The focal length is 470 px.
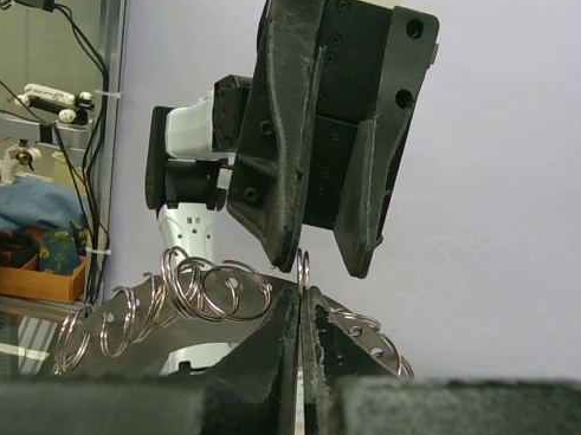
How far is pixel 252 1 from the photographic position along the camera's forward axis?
0.673 metres

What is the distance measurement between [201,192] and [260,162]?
36.8cm

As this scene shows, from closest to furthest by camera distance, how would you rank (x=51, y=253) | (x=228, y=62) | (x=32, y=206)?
(x=228, y=62), (x=51, y=253), (x=32, y=206)

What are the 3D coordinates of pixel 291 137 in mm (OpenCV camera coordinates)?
(1, -28, 164)

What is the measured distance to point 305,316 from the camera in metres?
0.115

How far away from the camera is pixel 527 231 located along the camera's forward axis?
2.459 ft

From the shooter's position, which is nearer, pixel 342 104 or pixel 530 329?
pixel 342 104

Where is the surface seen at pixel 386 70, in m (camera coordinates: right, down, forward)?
(0.039, -0.059, 0.188)

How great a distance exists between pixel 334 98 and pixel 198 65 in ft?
1.806

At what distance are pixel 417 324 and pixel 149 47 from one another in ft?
2.072

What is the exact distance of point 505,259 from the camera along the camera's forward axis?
767 millimetres

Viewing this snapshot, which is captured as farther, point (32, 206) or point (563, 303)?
point (32, 206)

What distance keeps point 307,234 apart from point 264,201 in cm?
57.9

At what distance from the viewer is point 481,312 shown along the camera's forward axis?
80.0 centimetres

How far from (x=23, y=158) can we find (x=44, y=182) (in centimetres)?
25.5

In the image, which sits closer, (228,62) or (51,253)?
(228,62)

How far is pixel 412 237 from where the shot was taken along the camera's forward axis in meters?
0.767

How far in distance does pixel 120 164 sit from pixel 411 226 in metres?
0.485

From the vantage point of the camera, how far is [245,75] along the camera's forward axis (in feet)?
2.301

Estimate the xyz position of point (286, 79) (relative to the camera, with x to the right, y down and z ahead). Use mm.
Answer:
(-1, -52, 178)

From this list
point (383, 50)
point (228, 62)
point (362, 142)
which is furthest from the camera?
point (228, 62)

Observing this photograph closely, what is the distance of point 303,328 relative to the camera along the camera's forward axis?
108mm

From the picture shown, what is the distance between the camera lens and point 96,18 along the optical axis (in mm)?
698
